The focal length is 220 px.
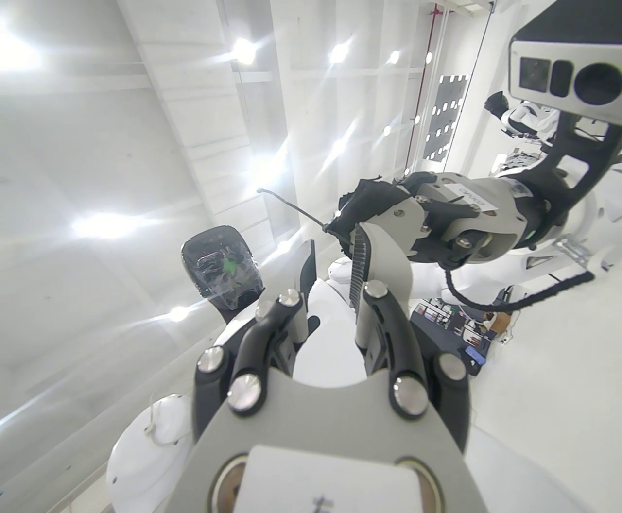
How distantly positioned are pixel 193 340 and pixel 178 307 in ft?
3.426

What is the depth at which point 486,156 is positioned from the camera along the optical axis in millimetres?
6772

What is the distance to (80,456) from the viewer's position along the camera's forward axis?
156.14 inches

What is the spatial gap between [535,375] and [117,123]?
6611mm

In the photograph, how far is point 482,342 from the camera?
4240 millimetres

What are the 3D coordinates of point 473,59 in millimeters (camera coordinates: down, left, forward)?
(-5439, -4319, 6532)

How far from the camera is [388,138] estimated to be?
727.1 centimetres

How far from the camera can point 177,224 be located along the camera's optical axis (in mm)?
4465

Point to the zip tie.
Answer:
(291,206)

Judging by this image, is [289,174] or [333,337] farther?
[289,174]

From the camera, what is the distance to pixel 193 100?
4020 mm

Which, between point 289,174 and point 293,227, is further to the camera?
point 293,227

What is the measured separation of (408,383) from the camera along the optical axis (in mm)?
59

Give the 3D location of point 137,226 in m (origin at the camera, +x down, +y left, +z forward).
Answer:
(-0.258, 3.580, 4.039)

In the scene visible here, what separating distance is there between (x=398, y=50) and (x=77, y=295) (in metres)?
9.308

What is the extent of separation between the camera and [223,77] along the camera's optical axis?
420.0cm

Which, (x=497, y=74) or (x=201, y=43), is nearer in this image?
(x=201, y=43)

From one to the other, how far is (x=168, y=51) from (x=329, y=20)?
11.339 feet
